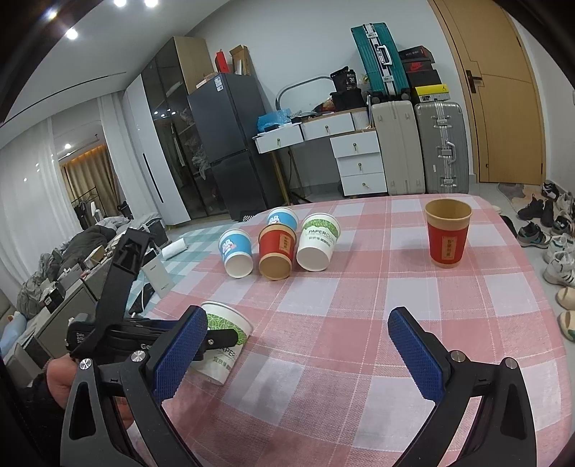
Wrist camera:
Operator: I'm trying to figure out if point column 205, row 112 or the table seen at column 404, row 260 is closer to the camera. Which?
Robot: table seen at column 404, row 260
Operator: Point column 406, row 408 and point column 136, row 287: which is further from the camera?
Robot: point column 136, row 287
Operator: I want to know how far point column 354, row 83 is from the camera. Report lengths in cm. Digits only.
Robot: 125.8
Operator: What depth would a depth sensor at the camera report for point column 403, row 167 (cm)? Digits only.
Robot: 140.8
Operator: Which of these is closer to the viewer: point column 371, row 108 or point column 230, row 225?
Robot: point column 230, row 225
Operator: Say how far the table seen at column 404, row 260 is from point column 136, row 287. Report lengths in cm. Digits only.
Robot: 97.8
